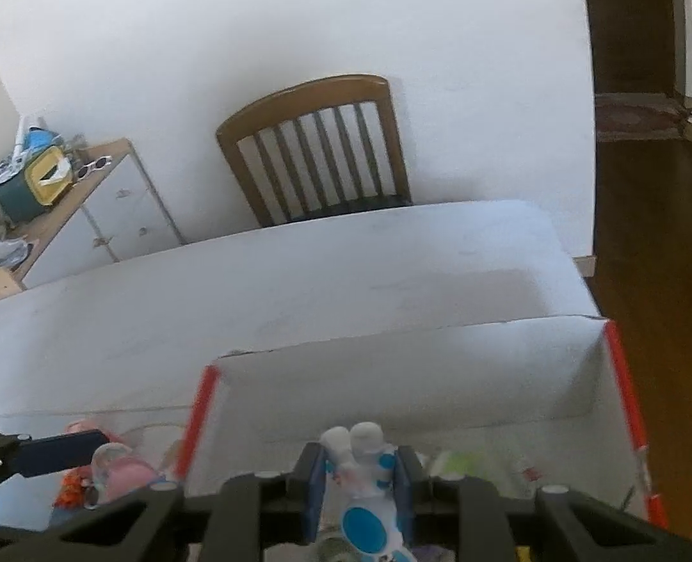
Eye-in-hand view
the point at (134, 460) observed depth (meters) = 0.189
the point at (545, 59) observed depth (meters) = 1.012
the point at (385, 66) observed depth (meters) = 1.088
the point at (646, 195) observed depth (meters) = 1.663
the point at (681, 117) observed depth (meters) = 2.049
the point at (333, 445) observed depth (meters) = 0.135
